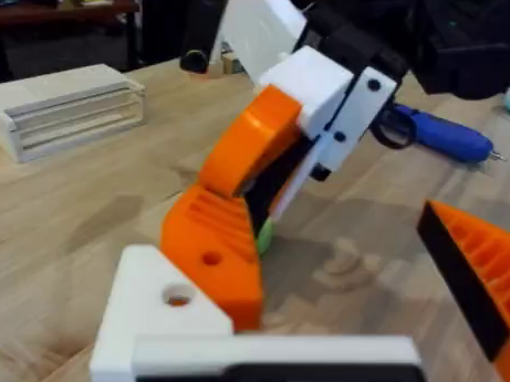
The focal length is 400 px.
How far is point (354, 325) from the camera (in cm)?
33.9
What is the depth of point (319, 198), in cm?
47.8
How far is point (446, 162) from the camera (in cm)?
57.2
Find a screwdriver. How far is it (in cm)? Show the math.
Pixel: (448, 137)
Opposite edges: (442, 153), (455, 122)
Size in pixels = sqrt((455 - 442)^2 + (153 - 122)^2) = 34 px
Real size ≈ 4.7 cm
Depth = focal length * real size / size in pixels = 400 * 4.7 / 34 = 55.3 cm
